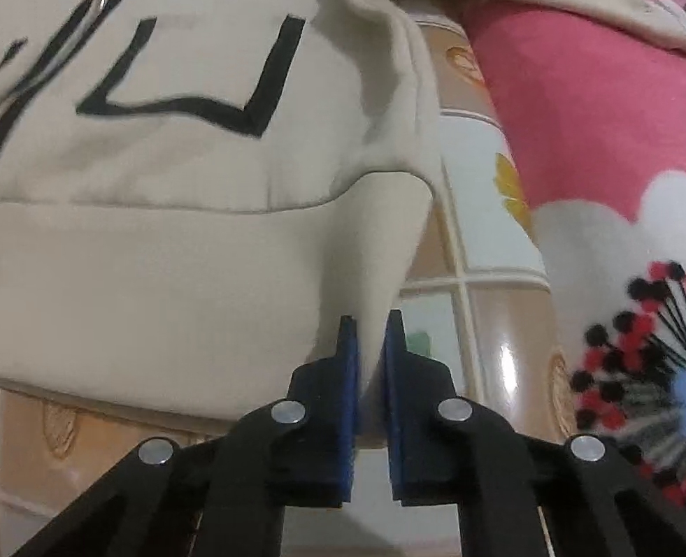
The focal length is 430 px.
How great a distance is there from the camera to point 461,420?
7.9cm

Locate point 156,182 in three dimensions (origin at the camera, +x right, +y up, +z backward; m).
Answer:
(-0.088, 0.043, -0.186)

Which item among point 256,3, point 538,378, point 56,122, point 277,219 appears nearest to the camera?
point 538,378

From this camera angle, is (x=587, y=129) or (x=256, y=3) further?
(x=256, y=3)

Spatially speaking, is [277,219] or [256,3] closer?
[277,219]

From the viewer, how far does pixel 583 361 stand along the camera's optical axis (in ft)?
0.546

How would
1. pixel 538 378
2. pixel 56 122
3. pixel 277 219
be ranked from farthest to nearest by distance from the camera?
pixel 56 122
pixel 277 219
pixel 538 378

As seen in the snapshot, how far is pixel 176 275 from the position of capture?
0.524 feet

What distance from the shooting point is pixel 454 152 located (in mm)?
197

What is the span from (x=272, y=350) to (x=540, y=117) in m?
0.194

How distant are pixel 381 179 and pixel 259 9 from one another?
8.49 inches

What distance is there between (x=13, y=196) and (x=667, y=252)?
32.3 centimetres

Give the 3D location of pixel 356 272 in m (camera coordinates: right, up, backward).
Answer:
(0.004, 0.002, -0.140)

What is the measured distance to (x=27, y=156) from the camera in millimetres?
180

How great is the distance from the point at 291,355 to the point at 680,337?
0.161m

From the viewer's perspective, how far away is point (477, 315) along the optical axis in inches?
6.20

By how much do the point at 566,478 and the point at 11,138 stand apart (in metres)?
0.283

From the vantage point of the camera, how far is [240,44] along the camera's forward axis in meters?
0.246

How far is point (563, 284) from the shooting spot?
18.1 cm

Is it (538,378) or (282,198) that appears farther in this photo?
(282,198)

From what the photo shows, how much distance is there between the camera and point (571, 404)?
147 millimetres

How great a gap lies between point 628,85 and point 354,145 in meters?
0.194

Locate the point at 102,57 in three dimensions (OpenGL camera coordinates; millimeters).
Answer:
(-168, 144, -233)
